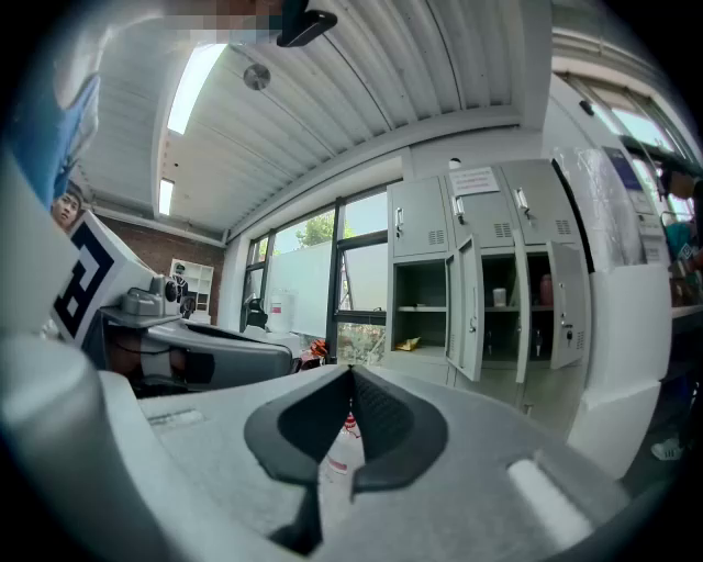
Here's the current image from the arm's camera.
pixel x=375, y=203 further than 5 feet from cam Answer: yes
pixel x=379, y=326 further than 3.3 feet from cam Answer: yes
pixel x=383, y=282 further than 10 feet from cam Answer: no
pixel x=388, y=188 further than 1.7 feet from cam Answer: yes
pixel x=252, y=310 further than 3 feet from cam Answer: yes
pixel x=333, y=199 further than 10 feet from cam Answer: no
